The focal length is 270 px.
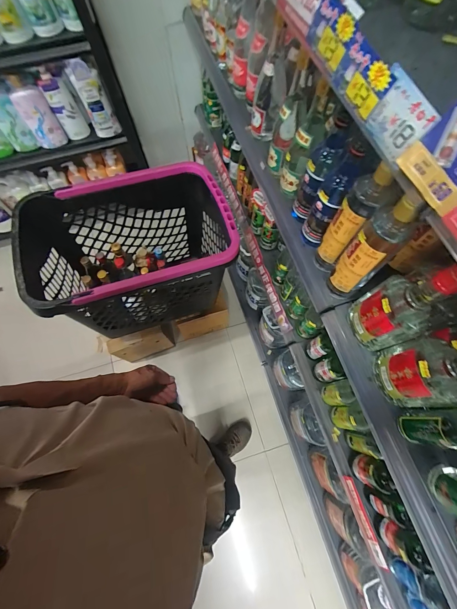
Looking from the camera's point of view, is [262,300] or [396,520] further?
[262,300]

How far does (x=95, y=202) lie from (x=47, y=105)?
1.995 feet

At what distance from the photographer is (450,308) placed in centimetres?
42.8

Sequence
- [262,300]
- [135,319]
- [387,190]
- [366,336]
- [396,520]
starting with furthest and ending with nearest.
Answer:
1. [262,300]
2. [135,319]
3. [396,520]
4. [366,336]
5. [387,190]

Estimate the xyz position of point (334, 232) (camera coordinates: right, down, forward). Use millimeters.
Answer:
(190, -129, 483)

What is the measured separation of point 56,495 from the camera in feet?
0.69

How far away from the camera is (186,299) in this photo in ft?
3.11

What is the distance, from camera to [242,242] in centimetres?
113.4

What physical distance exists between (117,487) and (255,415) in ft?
3.78

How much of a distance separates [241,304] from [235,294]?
0.195 ft

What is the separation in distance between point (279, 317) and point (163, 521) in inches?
27.08

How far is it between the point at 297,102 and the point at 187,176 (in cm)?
42.3

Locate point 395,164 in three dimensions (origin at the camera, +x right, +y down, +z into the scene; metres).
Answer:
(0.181, -0.152, 0.292)

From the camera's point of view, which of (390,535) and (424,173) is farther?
(390,535)

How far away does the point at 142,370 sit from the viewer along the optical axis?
58.2cm

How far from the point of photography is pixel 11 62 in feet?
3.08

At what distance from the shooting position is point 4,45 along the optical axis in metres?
0.90

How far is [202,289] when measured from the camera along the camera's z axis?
0.90 metres

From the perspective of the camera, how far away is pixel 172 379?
615mm

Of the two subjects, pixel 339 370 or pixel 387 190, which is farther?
pixel 339 370

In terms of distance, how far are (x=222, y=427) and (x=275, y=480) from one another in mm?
332

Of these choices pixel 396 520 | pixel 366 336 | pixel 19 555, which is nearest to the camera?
pixel 19 555

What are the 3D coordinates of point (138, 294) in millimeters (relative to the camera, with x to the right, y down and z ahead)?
(-258, -30, 776)
